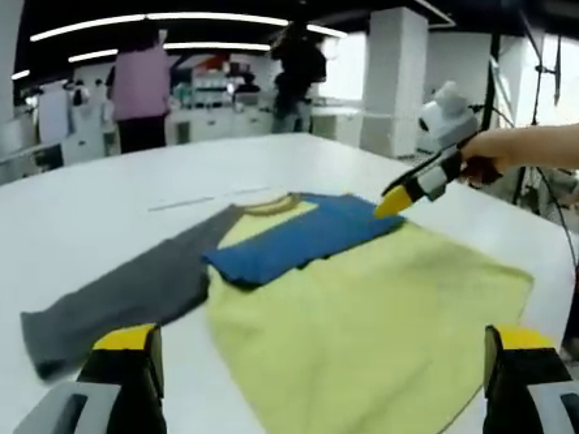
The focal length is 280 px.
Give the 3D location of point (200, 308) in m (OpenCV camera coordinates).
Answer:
(-0.092, 0.092, 0.261)

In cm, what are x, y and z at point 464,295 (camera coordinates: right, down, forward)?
(20.1, 9.3, 26.6)

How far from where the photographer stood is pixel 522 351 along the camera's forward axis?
6.1 cm

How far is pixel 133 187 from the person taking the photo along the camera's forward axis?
0.581m

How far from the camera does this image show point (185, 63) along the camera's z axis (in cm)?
476.8

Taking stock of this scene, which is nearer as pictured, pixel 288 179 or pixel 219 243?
pixel 219 243

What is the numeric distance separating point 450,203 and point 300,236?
36.1 centimetres

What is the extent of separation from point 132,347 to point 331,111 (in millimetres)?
3323

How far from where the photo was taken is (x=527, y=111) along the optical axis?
115.56 inches

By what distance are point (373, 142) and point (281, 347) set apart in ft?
14.306

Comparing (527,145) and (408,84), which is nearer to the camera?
(527,145)

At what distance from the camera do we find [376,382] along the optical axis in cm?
18.3

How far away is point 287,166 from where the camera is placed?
0.731 meters

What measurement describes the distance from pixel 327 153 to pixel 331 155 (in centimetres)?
4.7

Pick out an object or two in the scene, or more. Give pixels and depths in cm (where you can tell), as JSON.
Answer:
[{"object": "grey sleeve", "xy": [121, 295], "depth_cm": 26.1}, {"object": "round white table", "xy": [11, 232]}, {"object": "yellow shirt", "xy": [369, 330], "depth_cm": 23.6}, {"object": "brown collar", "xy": [271, 205], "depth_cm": 48.6}]

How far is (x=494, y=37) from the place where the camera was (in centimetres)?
57.5

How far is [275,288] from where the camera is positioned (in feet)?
0.948

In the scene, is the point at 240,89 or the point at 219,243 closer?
the point at 219,243
